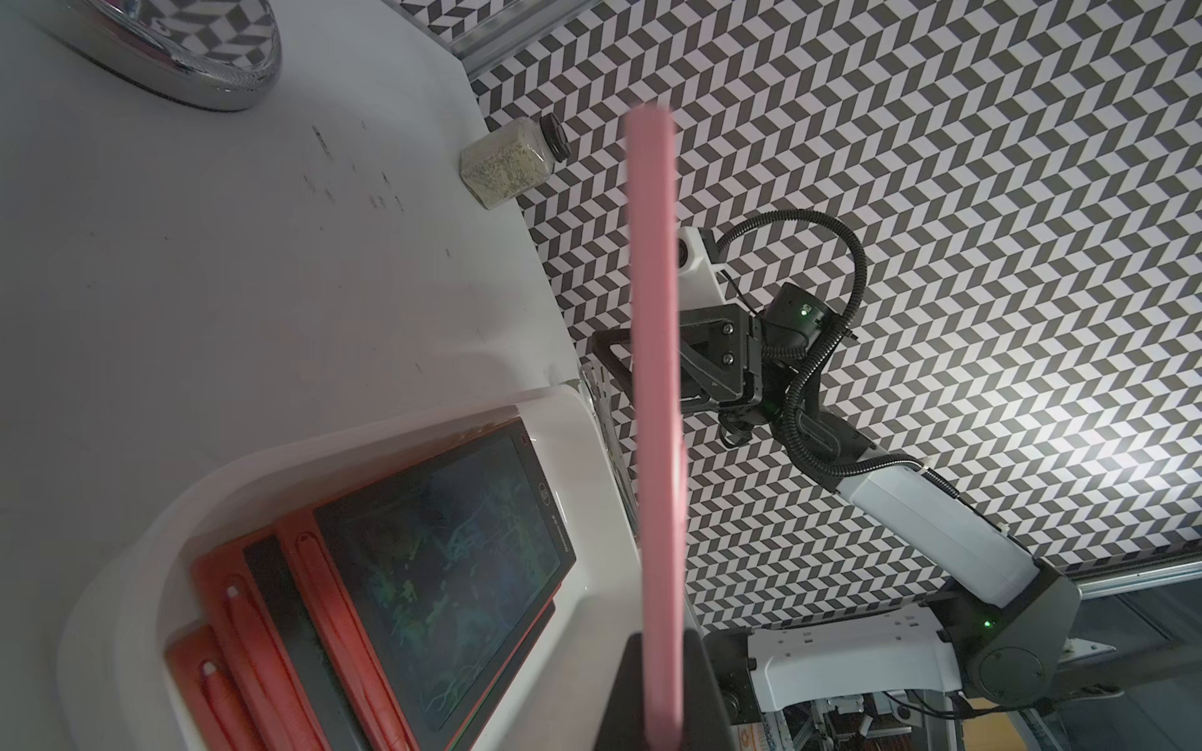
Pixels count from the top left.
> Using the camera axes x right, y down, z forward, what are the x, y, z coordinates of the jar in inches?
[-5.1, -9.4, 18.2]
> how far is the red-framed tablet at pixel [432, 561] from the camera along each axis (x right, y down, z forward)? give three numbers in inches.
[-4.6, 3.7, 9.9]
